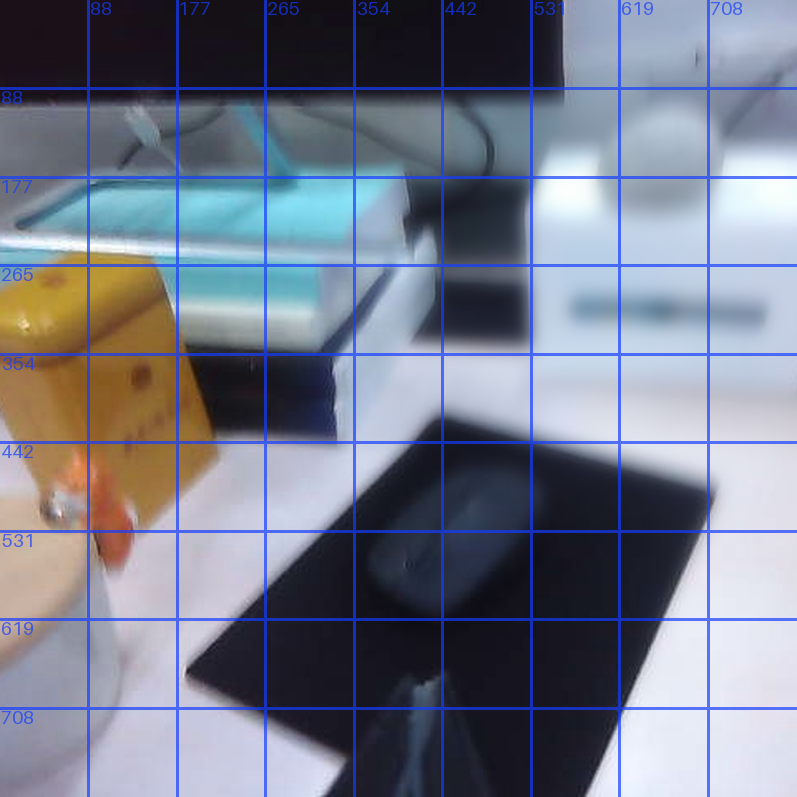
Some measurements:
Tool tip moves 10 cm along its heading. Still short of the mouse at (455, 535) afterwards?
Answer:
yes
